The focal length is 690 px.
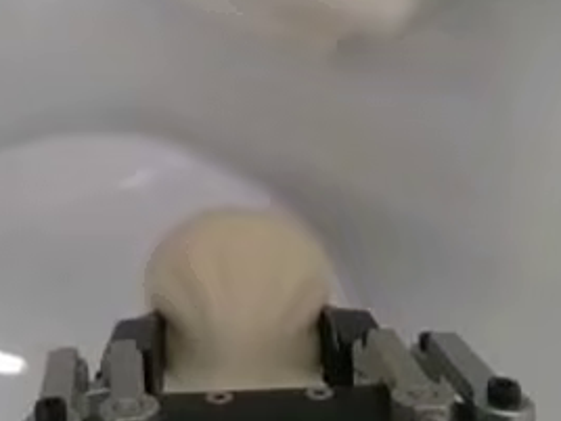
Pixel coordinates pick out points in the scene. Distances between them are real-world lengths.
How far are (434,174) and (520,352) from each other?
13.3 cm

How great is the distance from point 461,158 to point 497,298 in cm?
9.7

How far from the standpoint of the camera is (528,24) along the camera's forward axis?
498mm

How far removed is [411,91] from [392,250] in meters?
0.107

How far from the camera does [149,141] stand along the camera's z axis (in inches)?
15.84

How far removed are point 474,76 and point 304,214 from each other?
15.5 cm

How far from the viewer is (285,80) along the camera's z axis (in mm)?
447

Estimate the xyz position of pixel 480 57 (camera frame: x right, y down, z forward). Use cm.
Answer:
(13.6, -10.6, 48.7)

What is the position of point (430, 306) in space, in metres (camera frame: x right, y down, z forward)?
(0.096, 0.062, 0.470)

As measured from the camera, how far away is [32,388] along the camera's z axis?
0.395 meters

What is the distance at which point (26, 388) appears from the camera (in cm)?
39.4

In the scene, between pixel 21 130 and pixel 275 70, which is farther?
pixel 275 70

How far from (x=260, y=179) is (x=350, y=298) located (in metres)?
0.096

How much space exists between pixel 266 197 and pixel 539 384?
22.9 centimetres

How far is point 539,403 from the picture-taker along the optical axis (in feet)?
1.607

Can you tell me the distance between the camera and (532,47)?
498mm

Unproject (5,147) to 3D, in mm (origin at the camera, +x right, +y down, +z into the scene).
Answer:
(-165, -37, 396)

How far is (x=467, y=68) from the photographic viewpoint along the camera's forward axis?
1.588ft

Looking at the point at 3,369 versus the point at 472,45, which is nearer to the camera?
the point at 3,369

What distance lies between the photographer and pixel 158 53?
1.391ft
